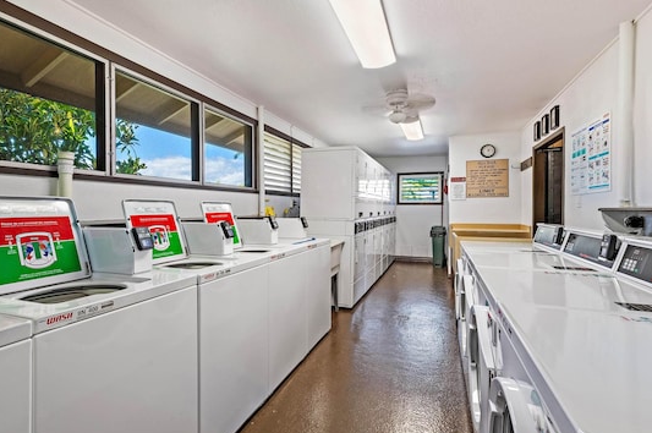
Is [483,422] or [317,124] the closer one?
[483,422]

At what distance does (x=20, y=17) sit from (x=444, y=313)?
14.6ft

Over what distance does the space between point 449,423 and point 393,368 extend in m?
0.74

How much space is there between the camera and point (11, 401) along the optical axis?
85 cm

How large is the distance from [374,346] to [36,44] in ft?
10.8

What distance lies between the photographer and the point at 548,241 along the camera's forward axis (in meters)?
3.02

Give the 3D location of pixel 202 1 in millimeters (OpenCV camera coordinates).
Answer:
(-734, -1267, 2067)

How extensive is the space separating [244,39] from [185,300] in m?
1.96

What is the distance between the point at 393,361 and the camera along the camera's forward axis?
2912 mm

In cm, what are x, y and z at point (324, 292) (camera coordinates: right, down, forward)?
(-2, 74, 341)

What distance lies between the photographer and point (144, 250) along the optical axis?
164cm

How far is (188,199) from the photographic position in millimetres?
3116

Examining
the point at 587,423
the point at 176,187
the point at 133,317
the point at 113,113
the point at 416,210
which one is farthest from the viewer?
the point at 416,210

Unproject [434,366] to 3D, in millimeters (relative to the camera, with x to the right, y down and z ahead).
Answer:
(860, 1194, 2831)

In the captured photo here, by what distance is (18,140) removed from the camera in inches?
73.7

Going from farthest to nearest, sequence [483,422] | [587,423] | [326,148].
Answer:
[326,148]
[483,422]
[587,423]

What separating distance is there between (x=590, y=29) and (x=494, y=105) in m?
1.85

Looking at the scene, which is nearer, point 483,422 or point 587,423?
point 587,423

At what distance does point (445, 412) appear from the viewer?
7.14ft

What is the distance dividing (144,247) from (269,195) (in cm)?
300

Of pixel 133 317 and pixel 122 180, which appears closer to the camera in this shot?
pixel 133 317

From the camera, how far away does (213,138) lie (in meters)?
3.56

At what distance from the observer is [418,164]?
8.24 metres
